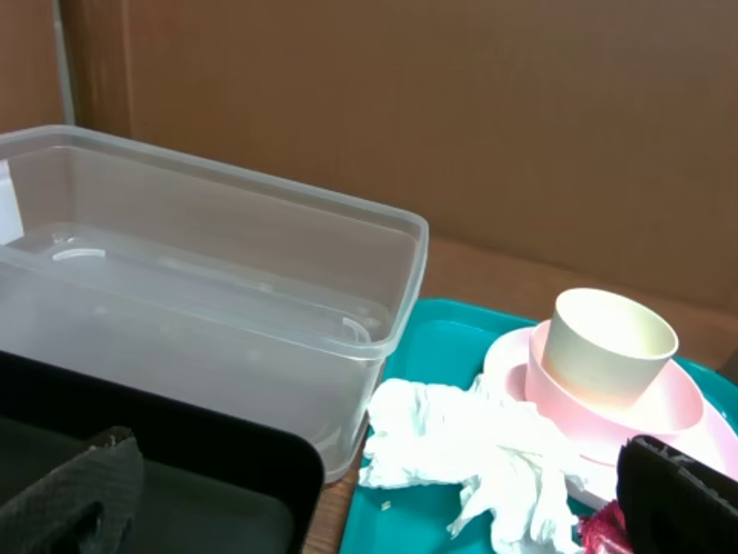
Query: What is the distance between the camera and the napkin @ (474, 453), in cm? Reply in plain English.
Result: The distance between the lens and the napkin @ (474, 453) is 26.7 cm.
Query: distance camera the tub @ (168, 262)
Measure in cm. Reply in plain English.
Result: The tub @ (168, 262) has a depth from the camera of 45.2 cm.
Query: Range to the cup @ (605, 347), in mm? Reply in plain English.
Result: Looking through the camera, the cup @ (605, 347) is about 286 mm away.
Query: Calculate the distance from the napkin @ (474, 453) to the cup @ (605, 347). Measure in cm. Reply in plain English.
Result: Between the napkin @ (474, 453) and the cup @ (605, 347), the distance is 9.9 cm.
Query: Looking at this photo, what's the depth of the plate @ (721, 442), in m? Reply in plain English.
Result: The estimated depth of the plate @ (721, 442) from the camera is 0.348 m.
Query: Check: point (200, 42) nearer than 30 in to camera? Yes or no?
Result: Yes
